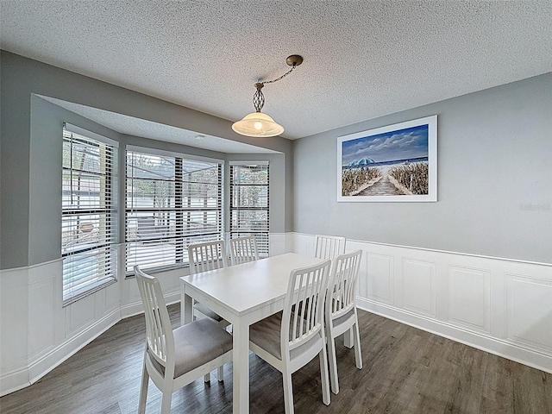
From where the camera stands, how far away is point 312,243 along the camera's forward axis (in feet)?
13.4

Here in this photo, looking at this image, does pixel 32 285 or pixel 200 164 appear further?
pixel 200 164

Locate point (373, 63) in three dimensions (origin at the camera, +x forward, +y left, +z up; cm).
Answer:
(203, -82, 121)

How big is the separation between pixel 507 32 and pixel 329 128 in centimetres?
222

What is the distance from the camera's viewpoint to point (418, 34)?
5.55ft

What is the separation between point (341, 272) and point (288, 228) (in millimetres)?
2402

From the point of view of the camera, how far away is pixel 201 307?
7.18ft

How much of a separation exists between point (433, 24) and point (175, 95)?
2368mm

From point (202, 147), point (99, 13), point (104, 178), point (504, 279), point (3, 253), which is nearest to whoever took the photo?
point (99, 13)

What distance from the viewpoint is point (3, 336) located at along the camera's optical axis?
6.17ft

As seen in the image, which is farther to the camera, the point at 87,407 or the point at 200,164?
the point at 200,164

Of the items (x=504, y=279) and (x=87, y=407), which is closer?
(x=87, y=407)

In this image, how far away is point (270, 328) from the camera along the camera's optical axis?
1.89 metres

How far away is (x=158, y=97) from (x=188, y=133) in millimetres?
524

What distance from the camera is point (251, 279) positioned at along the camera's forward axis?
6.94ft

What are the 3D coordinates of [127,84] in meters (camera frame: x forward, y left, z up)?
(2.40, 1.48, 1.21)

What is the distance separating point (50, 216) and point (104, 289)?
1.12 metres

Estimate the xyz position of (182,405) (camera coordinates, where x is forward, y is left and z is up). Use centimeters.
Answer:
(176, 68, -145)

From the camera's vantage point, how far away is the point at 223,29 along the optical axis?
5.40 feet

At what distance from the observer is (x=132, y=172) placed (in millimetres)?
3260

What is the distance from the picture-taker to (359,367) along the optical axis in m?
2.16

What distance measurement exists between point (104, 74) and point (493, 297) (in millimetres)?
4331

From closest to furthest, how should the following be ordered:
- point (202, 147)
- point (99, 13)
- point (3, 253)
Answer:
point (99, 13) → point (3, 253) → point (202, 147)
